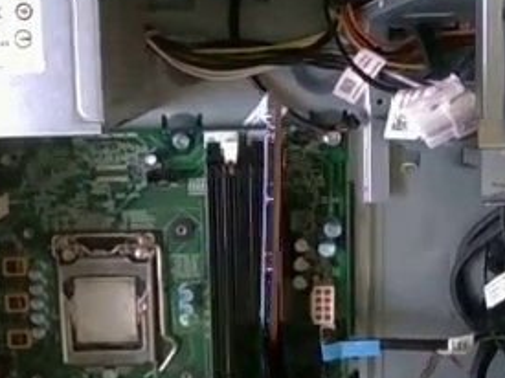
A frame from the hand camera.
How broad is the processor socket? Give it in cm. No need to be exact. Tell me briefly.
Something like 5 cm.

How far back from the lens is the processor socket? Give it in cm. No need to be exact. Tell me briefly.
Estimated at 35 cm.

